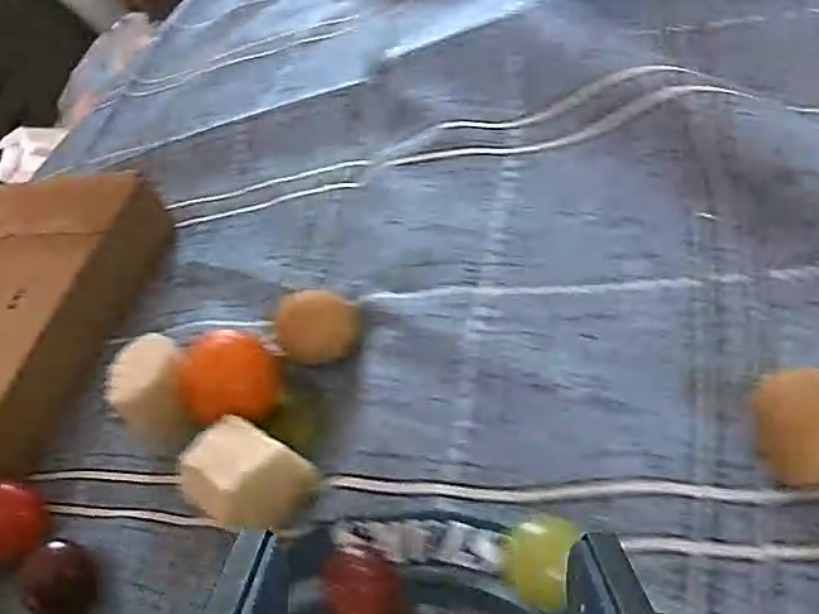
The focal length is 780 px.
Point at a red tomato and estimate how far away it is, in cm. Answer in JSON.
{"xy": [1, 516], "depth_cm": 25.8}
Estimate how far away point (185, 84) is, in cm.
47.9
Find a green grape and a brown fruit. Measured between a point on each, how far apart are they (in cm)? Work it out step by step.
Green grape: at (535, 555), depth ≈ 17.0 cm
Brown fruit: at (801, 407), depth ≈ 16.2 cm
Gap in the image plane ≈ 6.9 cm
Depth gap = 17.0 − 16.2 = 0.8 cm
Distance = √(gap in the image plane² + depth gap²) = √(6.9² + 0.8²) = 6.9 cm
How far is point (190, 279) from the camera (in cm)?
33.4
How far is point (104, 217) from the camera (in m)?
0.378
